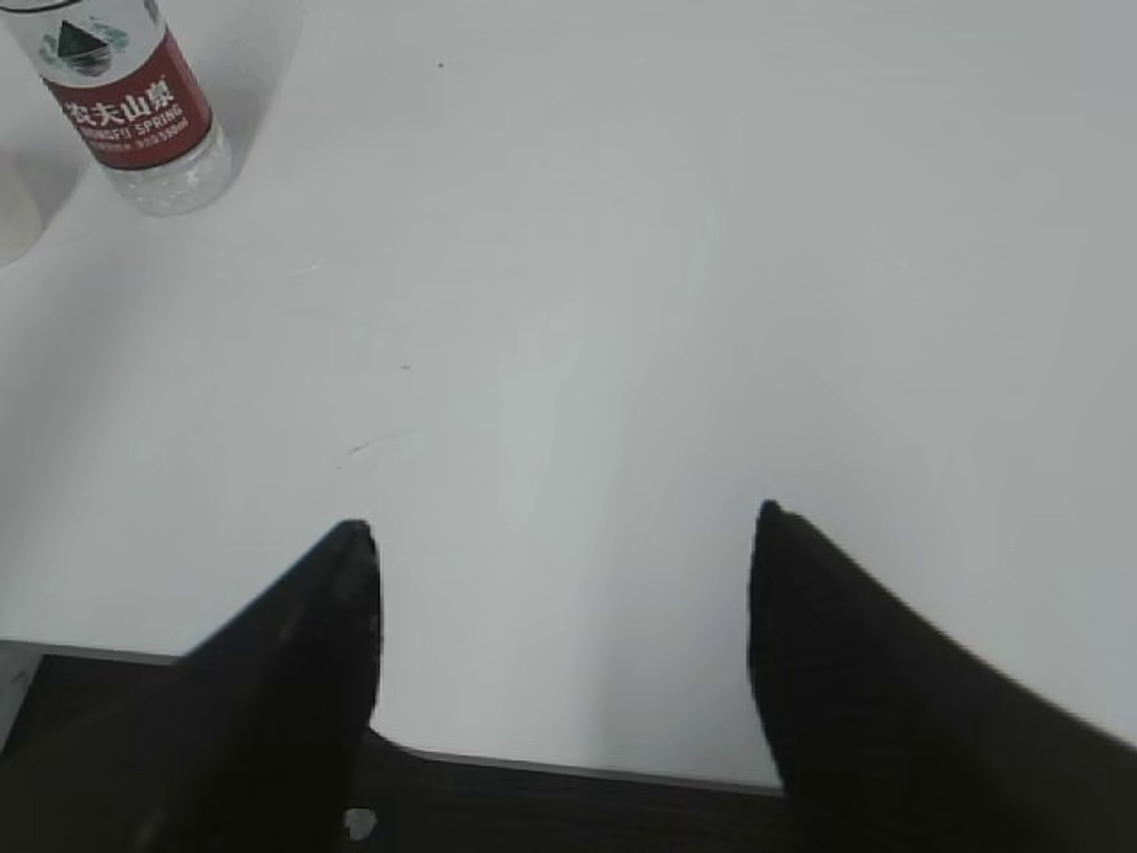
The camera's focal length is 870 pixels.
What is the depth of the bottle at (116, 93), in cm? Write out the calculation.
True size ≈ 6.1 cm
Opposite edges: (72, 123), (180, 51)
Size in pixels = √((180 − 72)² + (123 − 51)²) = 130 px
Distance from the camera = focal length × true size ÷ size in pixels = 870 × 6.1 ÷ 130 = 40.8 cm
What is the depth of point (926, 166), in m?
0.45
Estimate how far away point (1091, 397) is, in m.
0.37
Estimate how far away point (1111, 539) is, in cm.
34.0
